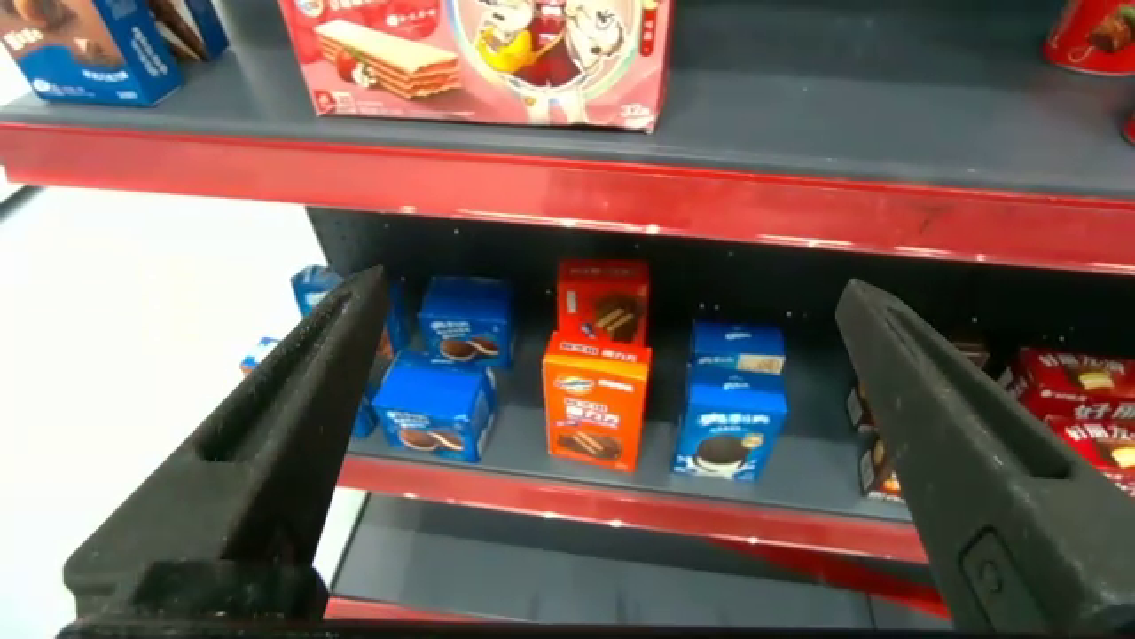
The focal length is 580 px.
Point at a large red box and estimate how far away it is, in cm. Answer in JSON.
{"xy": [474, 61], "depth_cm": 34.3}
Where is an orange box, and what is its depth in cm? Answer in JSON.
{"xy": [596, 373], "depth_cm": 56.5}
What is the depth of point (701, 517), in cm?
67.7
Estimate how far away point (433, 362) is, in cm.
65.2
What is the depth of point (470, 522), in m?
1.062
